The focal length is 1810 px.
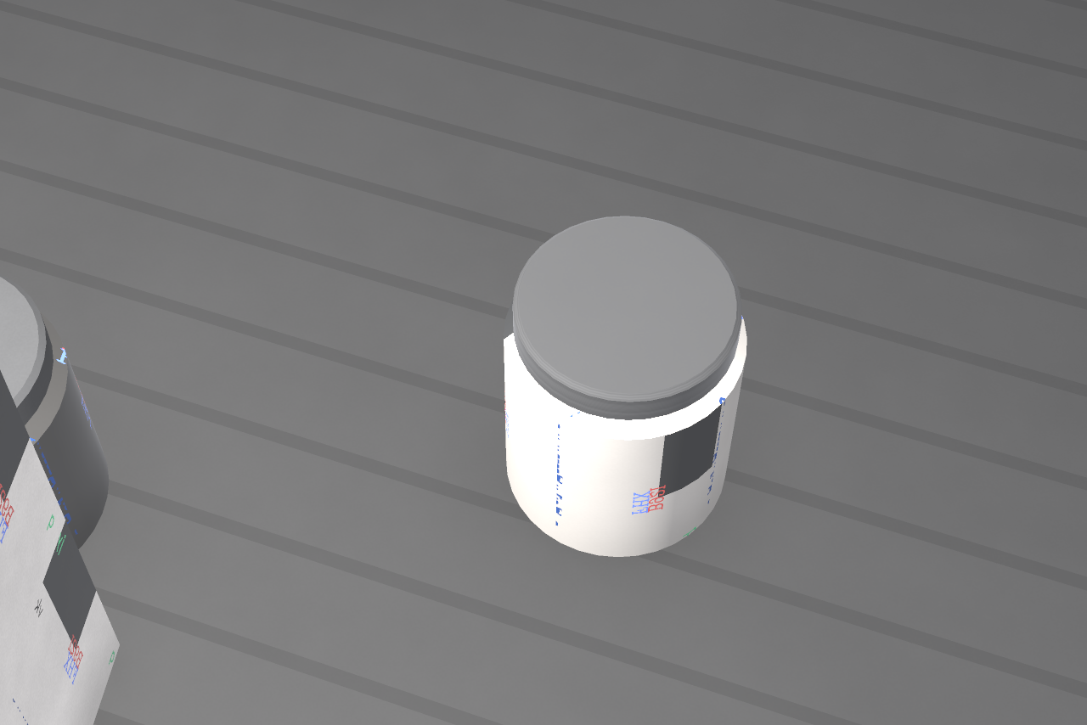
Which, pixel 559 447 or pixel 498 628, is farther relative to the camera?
pixel 498 628

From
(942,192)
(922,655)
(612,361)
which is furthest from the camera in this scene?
(942,192)

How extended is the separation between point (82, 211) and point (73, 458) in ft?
0.533

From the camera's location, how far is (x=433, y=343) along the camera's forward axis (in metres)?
0.724

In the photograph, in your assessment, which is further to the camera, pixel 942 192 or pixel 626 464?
pixel 942 192

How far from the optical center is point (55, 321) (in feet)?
2.393

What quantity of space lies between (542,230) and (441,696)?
213mm

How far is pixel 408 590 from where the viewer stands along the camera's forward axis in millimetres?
662

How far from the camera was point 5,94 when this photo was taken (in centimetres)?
79.8

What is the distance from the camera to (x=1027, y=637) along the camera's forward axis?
653 millimetres

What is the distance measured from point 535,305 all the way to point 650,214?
0.172m

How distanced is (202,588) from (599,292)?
18.8 cm

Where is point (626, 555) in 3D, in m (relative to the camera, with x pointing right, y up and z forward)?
(0.030, -0.071, 0.663)

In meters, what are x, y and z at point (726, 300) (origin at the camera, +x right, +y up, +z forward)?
(0.061, 0.021, 0.604)

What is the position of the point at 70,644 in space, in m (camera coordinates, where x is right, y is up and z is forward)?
(-0.156, -0.093, 0.595)

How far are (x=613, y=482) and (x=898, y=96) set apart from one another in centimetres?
27.5

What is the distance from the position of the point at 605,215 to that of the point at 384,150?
3.98 inches

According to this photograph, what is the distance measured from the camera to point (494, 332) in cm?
72.7

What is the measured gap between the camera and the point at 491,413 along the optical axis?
70.6cm

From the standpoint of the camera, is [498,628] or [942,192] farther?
[942,192]

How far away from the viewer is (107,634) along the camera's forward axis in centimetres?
63.3

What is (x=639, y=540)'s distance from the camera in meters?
0.655

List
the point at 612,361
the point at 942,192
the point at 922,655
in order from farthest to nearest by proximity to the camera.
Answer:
the point at 942,192, the point at 922,655, the point at 612,361
